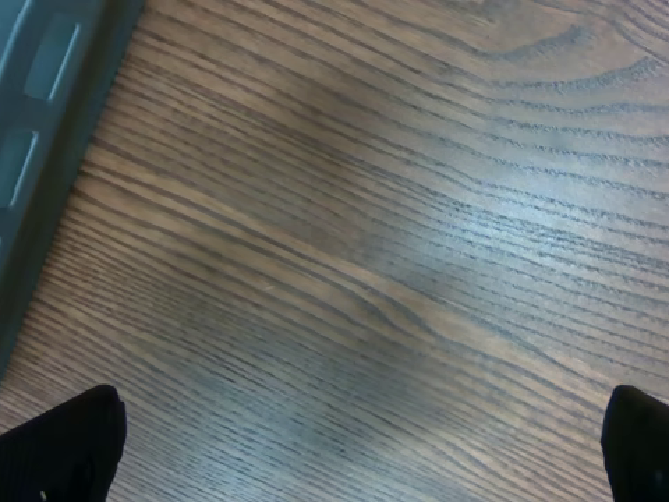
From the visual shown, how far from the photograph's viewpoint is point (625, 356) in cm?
17.9

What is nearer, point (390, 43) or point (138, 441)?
point (390, 43)

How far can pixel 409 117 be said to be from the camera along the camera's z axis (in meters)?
0.18

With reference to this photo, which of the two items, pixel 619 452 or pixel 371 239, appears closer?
pixel 619 452

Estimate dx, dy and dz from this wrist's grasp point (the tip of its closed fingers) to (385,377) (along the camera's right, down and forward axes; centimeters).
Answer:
(1.8, 1.9, 9.5)

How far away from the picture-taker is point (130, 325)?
199 millimetres

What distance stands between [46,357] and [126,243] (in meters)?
0.06

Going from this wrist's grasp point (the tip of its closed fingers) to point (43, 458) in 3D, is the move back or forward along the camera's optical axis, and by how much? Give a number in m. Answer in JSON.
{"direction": "back", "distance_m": 0.027}

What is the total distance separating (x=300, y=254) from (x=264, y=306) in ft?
0.09

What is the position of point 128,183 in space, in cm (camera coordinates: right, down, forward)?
(-8.6, -2.8, 19.3)

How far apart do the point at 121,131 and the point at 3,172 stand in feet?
0.20

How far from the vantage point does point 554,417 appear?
0.603 feet

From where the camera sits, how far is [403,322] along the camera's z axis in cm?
18.7

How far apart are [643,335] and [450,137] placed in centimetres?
11.3

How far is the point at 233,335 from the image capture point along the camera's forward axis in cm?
19.5

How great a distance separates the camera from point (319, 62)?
0.18 m

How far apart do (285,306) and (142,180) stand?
0.08 m

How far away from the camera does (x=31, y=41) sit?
0.13m

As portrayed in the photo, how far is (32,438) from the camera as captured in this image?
6.9 centimetres

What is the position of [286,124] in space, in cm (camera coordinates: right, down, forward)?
(-1.9, -5.1, 18.5)

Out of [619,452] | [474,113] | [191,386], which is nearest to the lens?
[619,452]

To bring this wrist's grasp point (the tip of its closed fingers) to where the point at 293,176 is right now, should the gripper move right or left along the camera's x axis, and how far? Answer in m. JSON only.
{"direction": "left", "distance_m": 0.020}

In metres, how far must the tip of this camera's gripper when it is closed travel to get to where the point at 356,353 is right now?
0.10

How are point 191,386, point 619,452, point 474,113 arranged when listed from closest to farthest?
point 619,452 < point 474,113 < point 191,386

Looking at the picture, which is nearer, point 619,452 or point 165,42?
point 619,452

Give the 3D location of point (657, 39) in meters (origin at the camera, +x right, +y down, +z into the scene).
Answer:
(0.125, -0.082, 0.167)

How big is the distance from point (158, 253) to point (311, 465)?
0.11 metres
